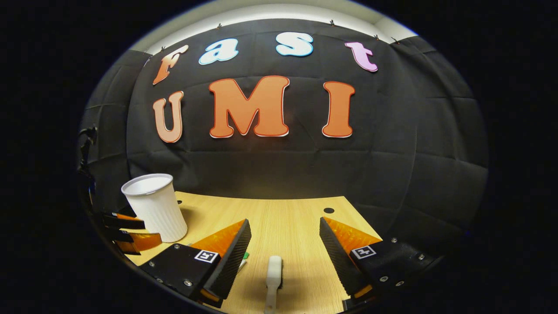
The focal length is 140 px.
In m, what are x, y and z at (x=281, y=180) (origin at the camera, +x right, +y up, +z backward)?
(0.026, -0.047, -0.630)

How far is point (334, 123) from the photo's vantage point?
54.9 centimetres

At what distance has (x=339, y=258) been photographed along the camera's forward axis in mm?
77

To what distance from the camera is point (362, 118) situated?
1.786 ft

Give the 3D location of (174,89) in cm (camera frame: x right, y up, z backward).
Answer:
(-51.1, 46.5, -47.4)

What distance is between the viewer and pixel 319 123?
1.803 ft

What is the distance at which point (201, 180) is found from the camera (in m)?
0.639

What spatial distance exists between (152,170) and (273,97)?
802 mm

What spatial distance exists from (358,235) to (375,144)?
67.7 cm

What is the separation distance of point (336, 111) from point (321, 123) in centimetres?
9.8

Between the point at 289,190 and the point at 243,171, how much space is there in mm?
227

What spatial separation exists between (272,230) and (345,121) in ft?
1.895

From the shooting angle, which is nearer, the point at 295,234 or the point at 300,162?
the point at 295,234

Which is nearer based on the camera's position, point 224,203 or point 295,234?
point 295,234

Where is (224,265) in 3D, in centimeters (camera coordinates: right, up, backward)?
(-3.2, -6.6, -6.5)

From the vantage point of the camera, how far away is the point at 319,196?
664 mm

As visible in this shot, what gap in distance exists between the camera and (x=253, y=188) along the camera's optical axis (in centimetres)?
64.4

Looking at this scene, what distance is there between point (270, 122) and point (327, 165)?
1.066ft

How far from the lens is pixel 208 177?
2.066ft

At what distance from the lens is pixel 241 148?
1.903ft
